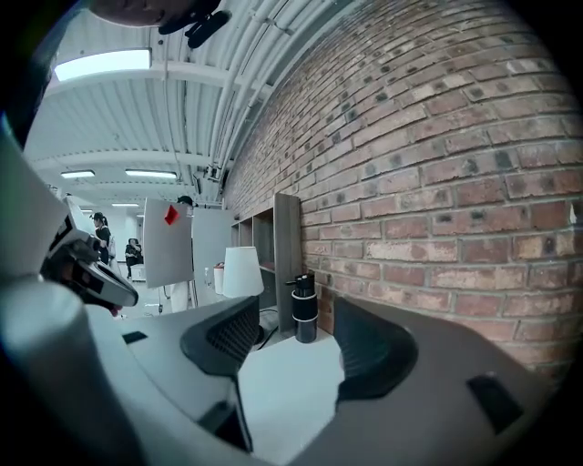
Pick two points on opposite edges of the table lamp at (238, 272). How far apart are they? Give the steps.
Actual span ≈ 12.9 cm
Edge pixels: (224, 272), (260, 272)
Apparent span = 260 − 224 = 36 px
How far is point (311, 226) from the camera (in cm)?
57.3
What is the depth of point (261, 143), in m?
1.122
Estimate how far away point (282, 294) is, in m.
0.545
